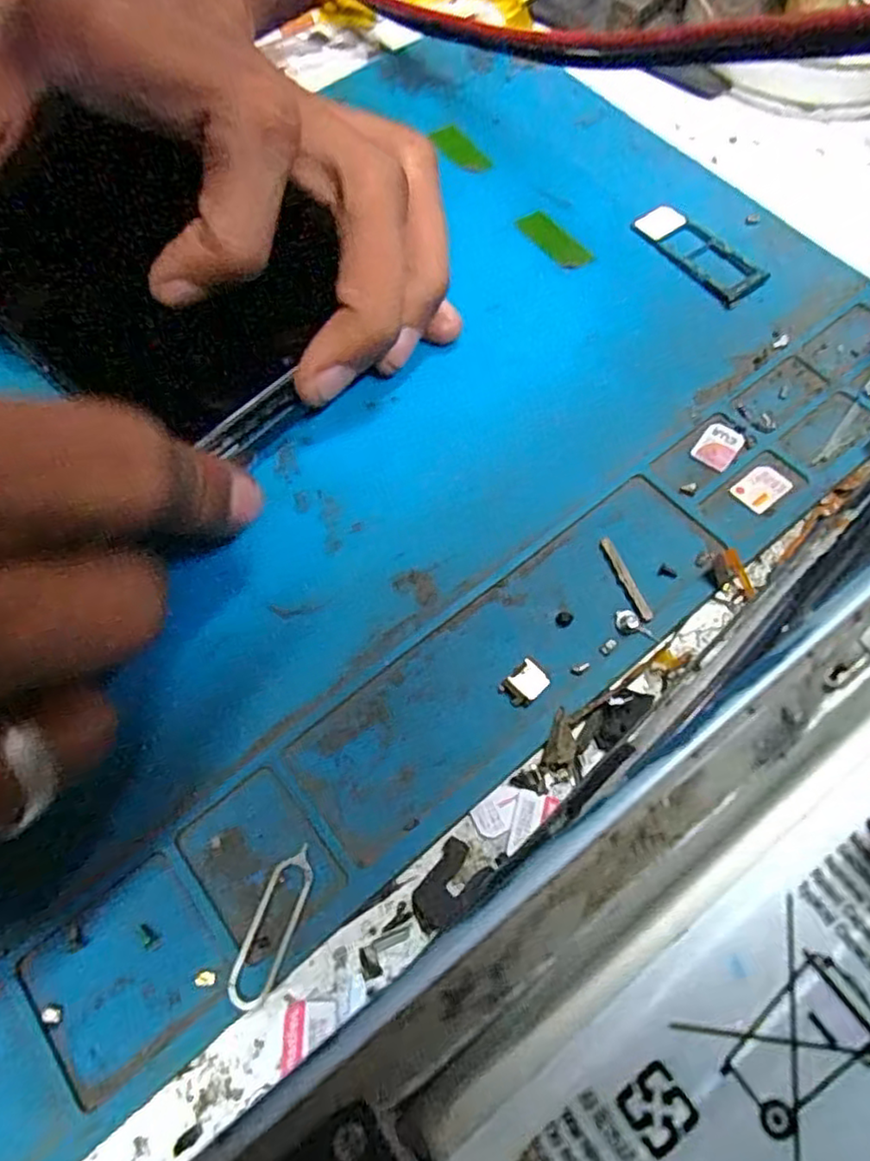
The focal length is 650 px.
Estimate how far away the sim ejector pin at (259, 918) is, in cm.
11.3
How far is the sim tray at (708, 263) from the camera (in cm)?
18.0
